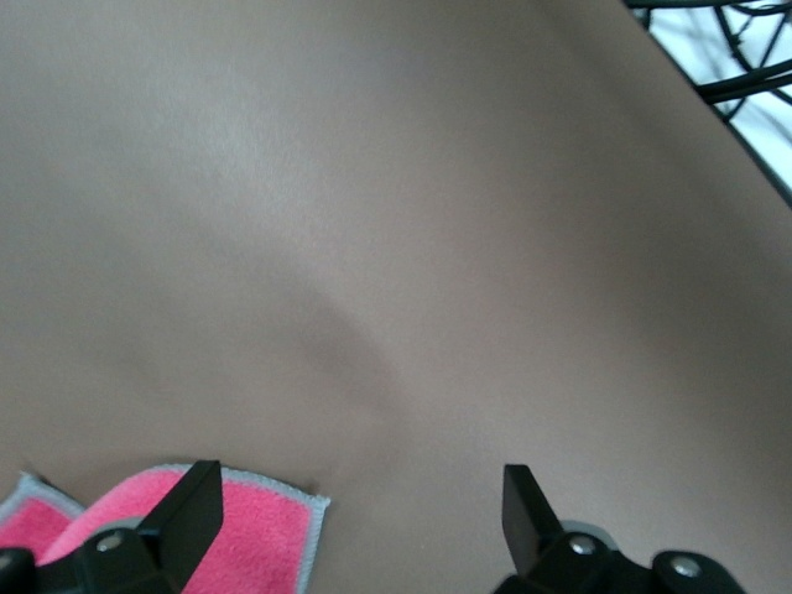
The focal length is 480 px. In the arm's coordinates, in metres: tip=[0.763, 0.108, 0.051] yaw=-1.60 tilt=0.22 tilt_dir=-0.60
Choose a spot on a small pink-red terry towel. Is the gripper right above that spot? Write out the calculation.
Small pink-red terry towel: pixel (262, 551)
Where the gripper would land: (360, 438)
Error right in the image ≈ -0.043 m
Error up in the image ≈ -0.046 m
Image right, in the arm's axes = (cos(yaw), sin(yaw)) = (cos(-1.60), sin(-1.60)) = (-0.029, -1.000)
Image up, in the arm's axes = (-sin(yaw), cos(yaw)) = (1.000, -0.029)
Move = error right × image right + error up × image up = -0.043 × (-0.029, -1.000) + (-0.046) × (1.000, -0.029) = (-0.045, 0.044) m
Target = tip + move = (0.763, 0.108) + (-0.045, 0.044) = (0.718, 0.152) m
Distance to move = √((-0.045)² + 0.044²) = 0.063 m
Lined up (within 0.02 m)? 0.063 ≥ 0.02, so no
